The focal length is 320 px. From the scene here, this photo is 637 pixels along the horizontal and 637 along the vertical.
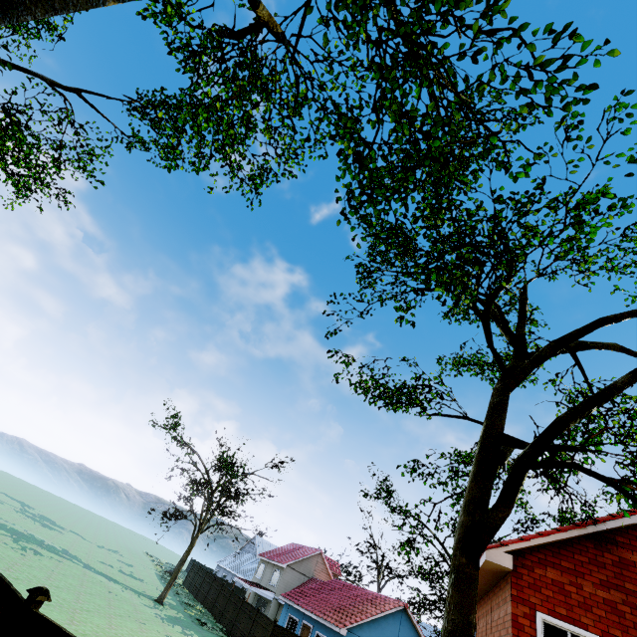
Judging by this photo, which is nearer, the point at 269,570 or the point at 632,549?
the point at 632,549

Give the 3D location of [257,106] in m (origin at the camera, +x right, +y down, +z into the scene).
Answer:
(-2.39, -8.26, 12.45)

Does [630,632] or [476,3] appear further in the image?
[630,632]

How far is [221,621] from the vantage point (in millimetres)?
28047

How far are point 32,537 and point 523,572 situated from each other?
3326 cm

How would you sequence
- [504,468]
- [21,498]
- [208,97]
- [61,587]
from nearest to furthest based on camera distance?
[208,97] → [504,468] → [61,587] → [21,498]

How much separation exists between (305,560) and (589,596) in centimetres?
4134

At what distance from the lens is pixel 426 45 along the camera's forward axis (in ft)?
23.0

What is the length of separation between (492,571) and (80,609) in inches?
729

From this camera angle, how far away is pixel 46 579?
16.6 m

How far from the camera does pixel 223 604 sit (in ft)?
97.0

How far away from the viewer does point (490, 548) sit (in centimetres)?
831

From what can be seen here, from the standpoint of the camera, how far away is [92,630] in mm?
13461

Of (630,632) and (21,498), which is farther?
(21,498)

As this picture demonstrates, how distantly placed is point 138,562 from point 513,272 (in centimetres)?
5511

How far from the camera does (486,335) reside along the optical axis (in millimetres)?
9500

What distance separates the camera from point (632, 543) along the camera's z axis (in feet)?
26.4

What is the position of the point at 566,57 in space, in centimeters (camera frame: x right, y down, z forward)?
(485, -510, 622)

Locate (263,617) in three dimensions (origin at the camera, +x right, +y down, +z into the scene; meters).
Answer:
(-4.09, 22.17, 23.61)

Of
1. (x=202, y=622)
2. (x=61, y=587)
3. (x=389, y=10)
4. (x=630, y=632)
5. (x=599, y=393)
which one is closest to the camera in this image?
(x=389, y=10)

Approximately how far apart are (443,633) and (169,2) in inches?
775

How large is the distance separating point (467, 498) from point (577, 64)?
9241 millimetres

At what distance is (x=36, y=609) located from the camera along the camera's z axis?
210 inches
